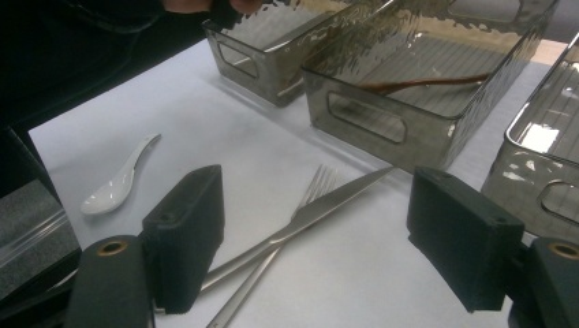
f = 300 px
<question>How far away from the viewer does point (190, 103) sit? I need it in mm. Digits only.</question>
<answer>418</answer>
<question>need distance the single glossy white ceramic spoon at pixel (116, 186) to point (358, 131)
I need it in mm. Digits only.</question>
<answer>264</answer>
<question>Am I right that point (343, 86) is closer to the camera than the single glossy white ceramic spoon at pixel (116, 186), or not? Return a boolean.</question>
<answer>True</answer>
<question>Estimate the camera's range to point (462, 74). I need it in mm. Digits only.</question>
<answer>355</answer>
<question>Point (343, 86) is how far from point (182, 235)? I need it in mm. Digits only.</question>
<answer>223</answer>
<question>What is the direct line distance between point (190, 103) and point (462, 74)? I need it in mm. Digits only.</question>
<answer>354</answer>
<question>What is the true 3D distance from point (280, 89) to point (433, 208)? I need it in mm. Digits only.</question>
<answer>297</answer>
<question>From this vantage point, how far off is point (280, 89)? I need it in mm. Digits only.</question>
<answer>359</answer>
